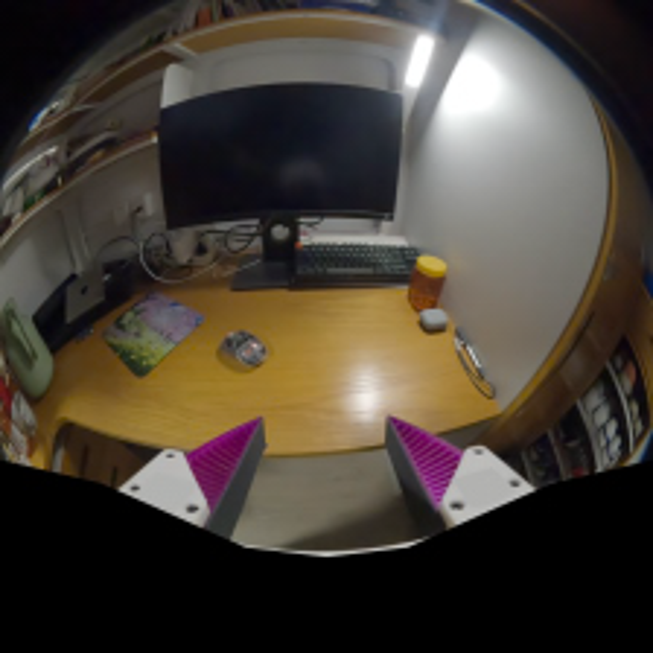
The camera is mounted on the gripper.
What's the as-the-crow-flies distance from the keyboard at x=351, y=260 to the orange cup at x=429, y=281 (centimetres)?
Looks like 21.1 centimetres.
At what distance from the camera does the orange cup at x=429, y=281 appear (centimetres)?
Roughly 54.9 centimetres from the viewpoint.
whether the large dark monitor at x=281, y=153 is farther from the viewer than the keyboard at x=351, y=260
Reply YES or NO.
NO
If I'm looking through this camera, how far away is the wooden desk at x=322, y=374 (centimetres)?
It's about 45.1 centimetres away.
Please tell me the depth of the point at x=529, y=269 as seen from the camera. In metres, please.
About 0.315 metres from the camera.
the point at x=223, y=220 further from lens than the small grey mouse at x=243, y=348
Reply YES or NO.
YES
